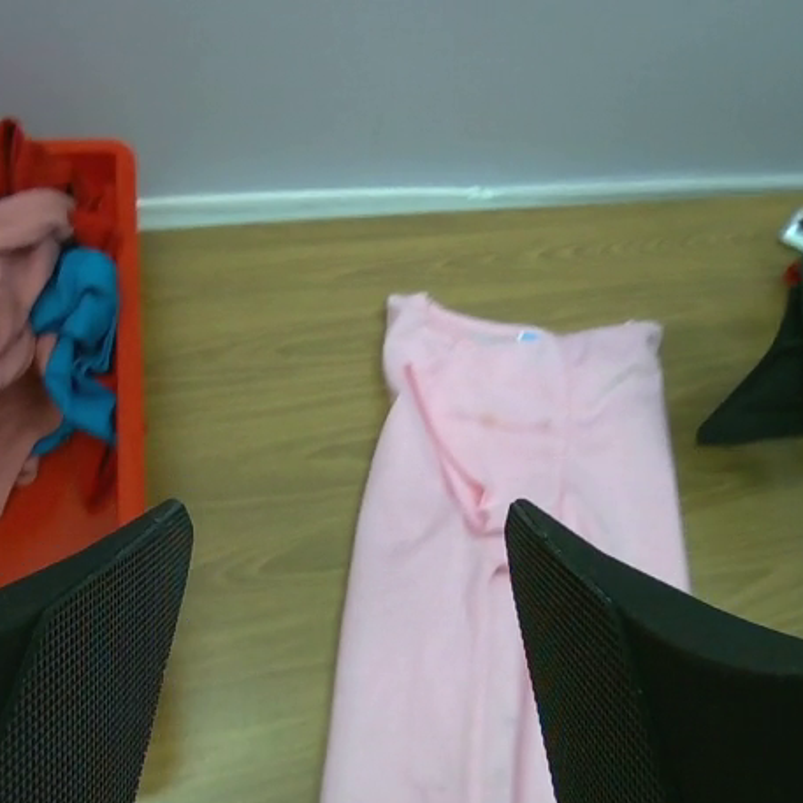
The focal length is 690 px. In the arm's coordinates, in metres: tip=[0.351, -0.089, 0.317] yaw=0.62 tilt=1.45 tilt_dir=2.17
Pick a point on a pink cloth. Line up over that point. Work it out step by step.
Pink cloth: pixel (506, 412)
Where the gripper would land: (291, 740)
Offset right in the picture ≈ 0.150 m
Offset up in the picture ≈ 0.233 m
Picture right, in the arm's axes = (cos(yaw), sin(yaw)) = (cos(0.62), sin(0.62)) = (0.814, 0.581)
Picture up, in the arm's axes = (-sin(yaw), cos(yaw)) = (-0.581, 0.814)
Move = offset right × picture right + offset up × picture up = 0.150 × (0.814, 0.581) + 0.233 × (-0.581, 0.814) = (-0.013, 0.277) m
New position = tip + move = (0.351, -0.089) + (-0.013, 0.277) = (0.338, 0.188) m
Distance to move = √((-0.013)² + 0.277²) = 0.277 m
Already lined up (within 0.02 m)? 0.277 ≥ 0.02, so no
